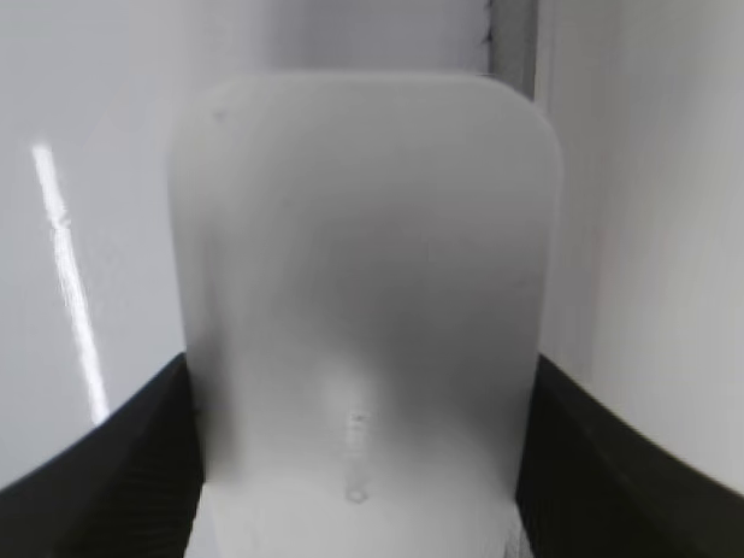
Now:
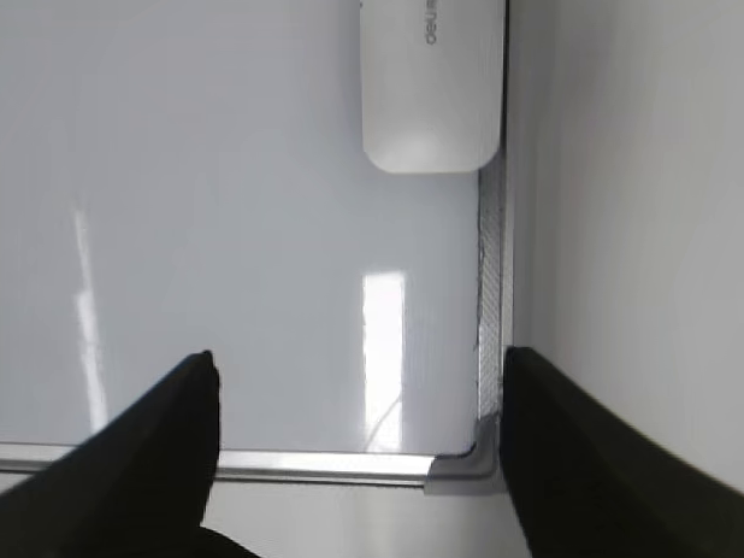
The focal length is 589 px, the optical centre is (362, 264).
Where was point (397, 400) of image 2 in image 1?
out of view
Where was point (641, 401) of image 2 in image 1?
out of view
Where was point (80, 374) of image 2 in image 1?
out of view
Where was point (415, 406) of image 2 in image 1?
out of view
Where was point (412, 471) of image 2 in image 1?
out of view
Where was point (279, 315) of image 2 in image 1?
out of view
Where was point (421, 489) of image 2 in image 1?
out of view
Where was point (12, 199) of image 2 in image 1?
out of view
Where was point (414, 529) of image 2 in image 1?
out of view
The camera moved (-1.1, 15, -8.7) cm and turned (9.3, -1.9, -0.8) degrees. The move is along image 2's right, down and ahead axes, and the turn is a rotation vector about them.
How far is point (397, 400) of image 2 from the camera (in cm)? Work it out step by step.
Match in image 1: out of view, so can't triangulate
Depth ≈ 31.9 cm
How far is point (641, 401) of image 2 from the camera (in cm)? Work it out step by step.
Match in image 1: out of view, so can't triangulate
Depth ≈ 31.0 cm
